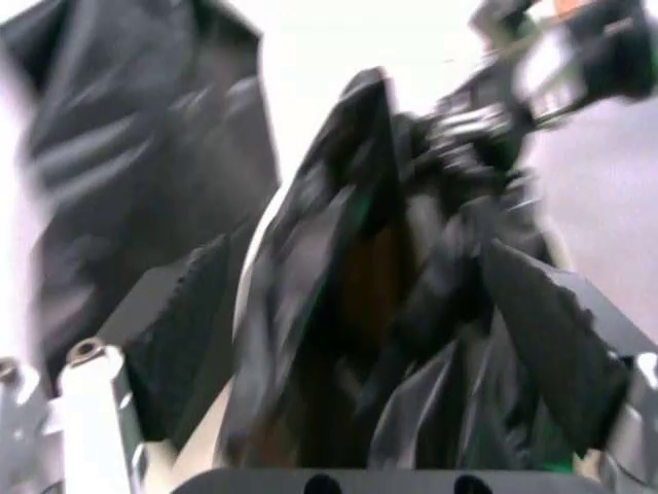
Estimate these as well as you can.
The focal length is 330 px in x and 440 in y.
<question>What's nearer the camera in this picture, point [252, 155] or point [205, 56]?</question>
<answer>Point [205, 56], by the look of it.</answer>
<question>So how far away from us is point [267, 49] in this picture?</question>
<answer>Depth: 463 mm.</answer>
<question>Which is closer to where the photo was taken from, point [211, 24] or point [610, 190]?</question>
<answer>point [211, 24]</answer>
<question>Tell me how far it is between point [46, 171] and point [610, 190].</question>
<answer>They're about 685 mm apart.</answer>
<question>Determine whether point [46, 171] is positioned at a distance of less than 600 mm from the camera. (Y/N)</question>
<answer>Y</answer>
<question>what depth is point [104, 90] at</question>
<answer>Its depth is about 282 mm.</answer>
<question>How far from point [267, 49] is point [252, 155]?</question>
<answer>Somewhere around 123 mm.</answer>
